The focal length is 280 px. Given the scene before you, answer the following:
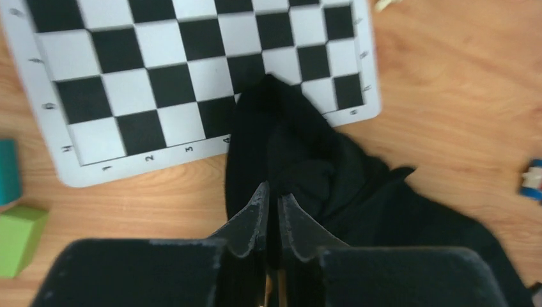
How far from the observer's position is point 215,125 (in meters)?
0.28

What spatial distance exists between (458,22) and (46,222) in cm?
51.2

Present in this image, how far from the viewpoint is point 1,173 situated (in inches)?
8.46

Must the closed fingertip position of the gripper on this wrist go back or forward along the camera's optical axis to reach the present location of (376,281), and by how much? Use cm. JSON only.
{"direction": "back", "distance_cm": 11.8}

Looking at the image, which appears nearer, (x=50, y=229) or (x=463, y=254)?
(x=463, y=254)

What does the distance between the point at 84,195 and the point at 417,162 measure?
383 millimetres

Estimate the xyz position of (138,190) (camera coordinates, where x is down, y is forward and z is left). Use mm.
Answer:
(33, 267, 134)

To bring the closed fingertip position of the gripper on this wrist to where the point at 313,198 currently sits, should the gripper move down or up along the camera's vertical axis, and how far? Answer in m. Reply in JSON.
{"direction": "down", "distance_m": 0.026}

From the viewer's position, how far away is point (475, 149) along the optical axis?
39.3cm

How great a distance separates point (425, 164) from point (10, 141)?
0.44m

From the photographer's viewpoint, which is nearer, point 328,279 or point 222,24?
point 328,279

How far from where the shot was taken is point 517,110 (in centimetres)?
40.8

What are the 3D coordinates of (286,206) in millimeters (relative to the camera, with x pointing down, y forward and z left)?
(19, 106, -4)

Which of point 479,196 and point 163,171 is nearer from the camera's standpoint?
point 163,171

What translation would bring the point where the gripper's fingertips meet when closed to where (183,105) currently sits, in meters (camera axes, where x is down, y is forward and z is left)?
(-0.067, 0.118, 0.088)

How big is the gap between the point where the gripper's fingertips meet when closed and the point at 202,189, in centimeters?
15.6

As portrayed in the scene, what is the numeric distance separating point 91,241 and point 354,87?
32.0cm

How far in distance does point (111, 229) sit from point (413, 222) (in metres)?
0.34

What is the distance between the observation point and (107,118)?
24.9 centimetres

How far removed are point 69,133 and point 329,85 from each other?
259mm

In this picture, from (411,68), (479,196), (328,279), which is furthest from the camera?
(479,196)

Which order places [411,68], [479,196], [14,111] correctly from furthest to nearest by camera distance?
[479,196]
[411,68]
[14,111]

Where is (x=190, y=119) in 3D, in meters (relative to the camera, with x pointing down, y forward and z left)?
(-0.036, 0.271, 0.084)

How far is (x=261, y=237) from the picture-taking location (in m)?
0.08

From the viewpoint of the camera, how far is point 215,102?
0.28m

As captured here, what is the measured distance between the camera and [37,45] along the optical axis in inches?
8.92

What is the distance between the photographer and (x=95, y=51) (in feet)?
0.78
